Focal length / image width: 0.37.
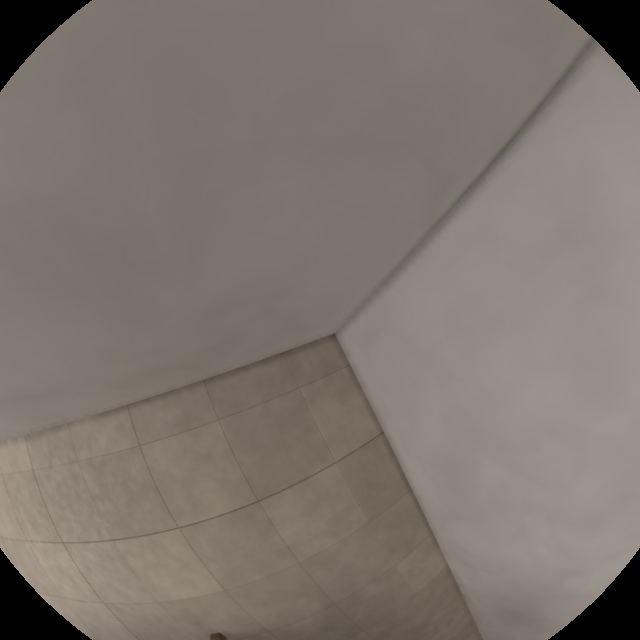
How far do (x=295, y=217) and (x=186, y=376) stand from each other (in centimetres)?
79.4

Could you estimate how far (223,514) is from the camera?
0.738m

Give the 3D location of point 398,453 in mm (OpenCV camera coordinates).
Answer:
(424, 720, 1090)

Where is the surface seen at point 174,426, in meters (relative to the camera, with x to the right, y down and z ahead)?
(-0.652, 0.477, 0.848)

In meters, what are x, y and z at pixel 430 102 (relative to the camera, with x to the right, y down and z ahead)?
(0.160, -0.315, 0.212)

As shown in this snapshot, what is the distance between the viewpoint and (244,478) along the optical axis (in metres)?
0.853

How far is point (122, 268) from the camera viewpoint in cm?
25.8

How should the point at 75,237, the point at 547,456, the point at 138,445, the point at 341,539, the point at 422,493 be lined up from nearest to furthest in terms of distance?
the point at 75,237 < the point at 547,456 < the point at 138,445 < the point at 341,539 < the point at 422,493

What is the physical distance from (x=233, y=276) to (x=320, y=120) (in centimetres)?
31.6

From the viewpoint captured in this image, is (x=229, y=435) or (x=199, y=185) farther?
(x=229, y=435)

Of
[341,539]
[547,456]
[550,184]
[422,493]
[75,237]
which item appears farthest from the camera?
[422,493]

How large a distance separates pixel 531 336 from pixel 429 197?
44.5cm

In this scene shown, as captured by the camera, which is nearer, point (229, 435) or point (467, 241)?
point (467, 241)

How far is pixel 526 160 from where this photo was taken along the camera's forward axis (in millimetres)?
313

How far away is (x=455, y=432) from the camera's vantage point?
738mm

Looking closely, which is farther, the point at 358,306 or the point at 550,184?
the point at 358,306

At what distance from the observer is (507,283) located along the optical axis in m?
0.479

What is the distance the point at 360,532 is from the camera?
2.832ft

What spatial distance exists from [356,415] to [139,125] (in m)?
1.292

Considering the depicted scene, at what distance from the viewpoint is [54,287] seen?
0.613 feet

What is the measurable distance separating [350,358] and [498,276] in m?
0.882

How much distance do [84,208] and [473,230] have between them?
787 millimetres

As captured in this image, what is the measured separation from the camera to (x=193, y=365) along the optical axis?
30.00 inches
